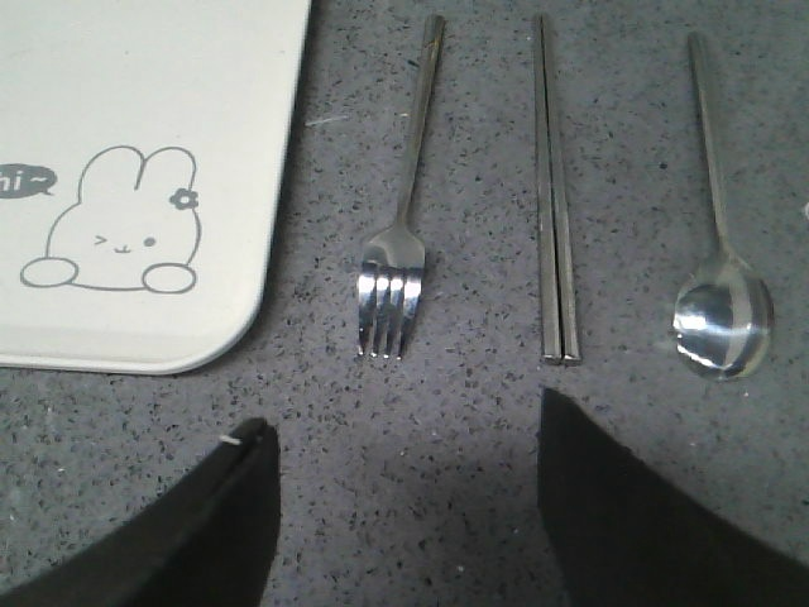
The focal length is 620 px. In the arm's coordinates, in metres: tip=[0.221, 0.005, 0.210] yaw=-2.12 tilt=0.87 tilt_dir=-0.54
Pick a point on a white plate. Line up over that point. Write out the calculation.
White plate: pixel (147, 104)
Going straight down, the gripper lands at: (419, 537)
Offset right in the picture ≈ -0.120 m
Offset up in the picture ≈ 0.185 m
Picture right, in the arm's axes = (cos(yaw), sin(yaw)) = (cos(-2.12), sin(-2.12)) = (-0.522, -0.853)
Picture up, in the arm's axes = (-sin(yaw), cos(yaw)) = (0.853, -0.522)
Move = offset right × picture right + offset up × picture up = -0.120 × (-0.522, -0.853) + 0.185 × (0.853, -0.522) = (0.220, 0.006) m
Target = tip + move = (0.221, 0.005) + (0.220, 0.006) = (0.441, 0.011) m
Distance to move = √(0.220² + 0.006²) = 0.220 m
Lined up already (within 0.02 m)? 0.220 ≥ 0.02, so no
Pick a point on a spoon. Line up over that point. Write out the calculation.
Spoon: pixel (723, 309)
Going straight down, the gripper lands at: (419, 537)
Offset right in the picture ≈ 0.120 m
Offset up in the picture ≈ 0.083 m
Picture right, in the arm's axes = (cos(yaw), sin(yaw)) = (cos(-2.12), sin(-2.12)) = (-0.522, -0.853)
Picture up, in the arm's axes = (-sin(yaw), cos(yaw)) = (0.853, -0.522)
Move = offset right × picture right + offset up × picture up = 0.120 × (-0.522, -0.853) + 0.083 × (0.853, -0.522) = (0.008, -0.146) m
Target = tip + move = (0.221, 0.005) + (0.008, -0.146) = (0.229, -0.141) m
Distance to move = √(0.008² + (-0.146)²) = 0.146 m
Lined up already (within 0.02 m)? 0.146 ≥ 0.02, so no
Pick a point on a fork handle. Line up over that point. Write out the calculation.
Fork handle: pixel (434, 25)
Going straight down, the gripper lands at: (419, 537)
Offset right in the picture ≈ 0.013 m
Offset up in the picture ≈ 0.240 m
Picture right, in the arm's axes = (cos(yaw), sin(yaw)) = (cos(-2.12), sin(-2.12)) = (-0.522, -0.853)
Picture up, in the arm's axes = (-sin(yaw), cos(yaw)) = (0.853, -0.522)
Move = offset right × picture right + offset up × picture up = 0.013 × (-0.522, -0.853) + 0.240 × (0.853, -0.522) = (0.198, -0.136) m
Target = tip + move = (0.221, 0.005) + (0.198, -0.136) = (0.419, -0.131) m
Distance to move = √(0.198² + (-0.136)²) = 0.240 m
Lined up already (within 0.02 m)? 0.240 ≥ 0.02, so no
